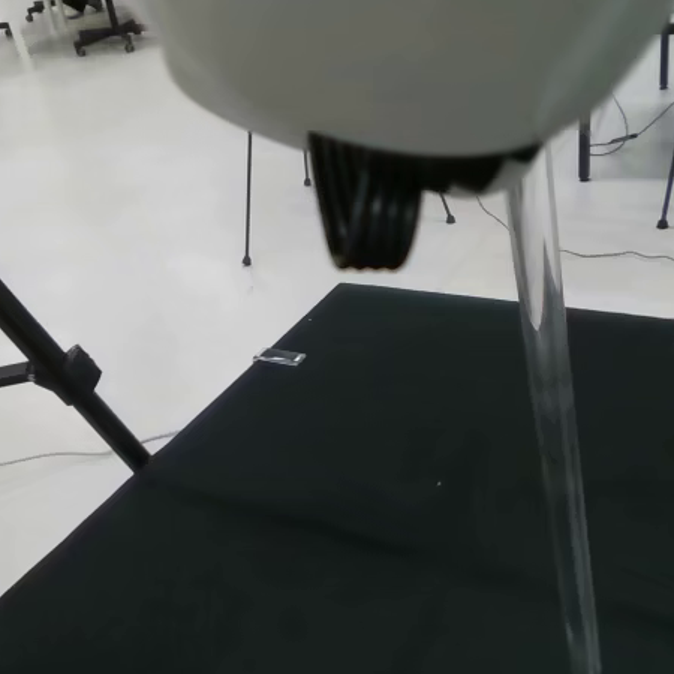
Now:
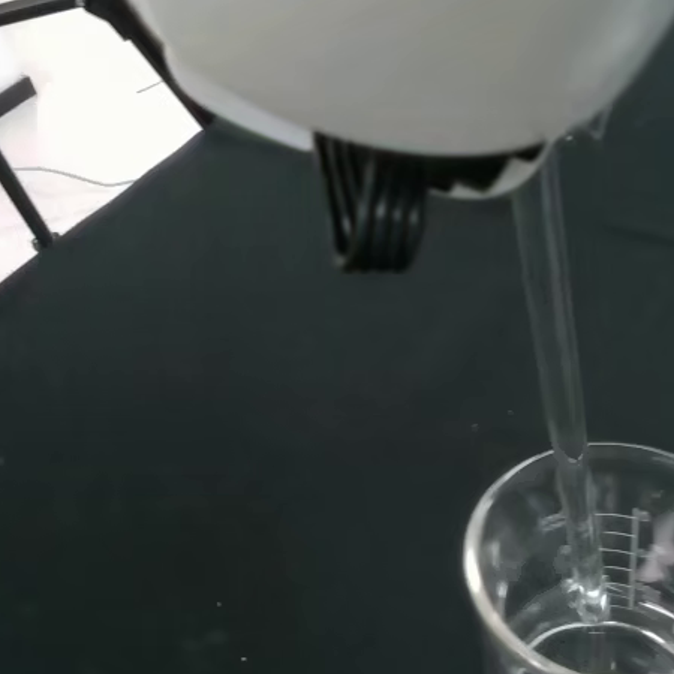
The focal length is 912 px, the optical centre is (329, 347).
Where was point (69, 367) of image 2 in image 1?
out of view
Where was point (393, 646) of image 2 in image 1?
out of view
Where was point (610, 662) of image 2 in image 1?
out of view
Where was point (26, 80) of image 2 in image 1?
out of view
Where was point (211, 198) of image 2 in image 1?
[149, 543]
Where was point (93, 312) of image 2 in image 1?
[50, 661]
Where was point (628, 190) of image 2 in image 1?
[489, 532]
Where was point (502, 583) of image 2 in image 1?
out of view
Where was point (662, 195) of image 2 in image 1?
[516, 536]
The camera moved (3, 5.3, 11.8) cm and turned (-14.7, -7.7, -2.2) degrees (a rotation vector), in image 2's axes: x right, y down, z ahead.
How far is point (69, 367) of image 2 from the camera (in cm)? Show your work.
In image 1: out of view, so can't triangulate
Depth ≈ 45.0 cm
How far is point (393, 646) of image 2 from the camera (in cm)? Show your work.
In image 1: out of view, so can't triangulate
Depth ≈ 31.3 cm
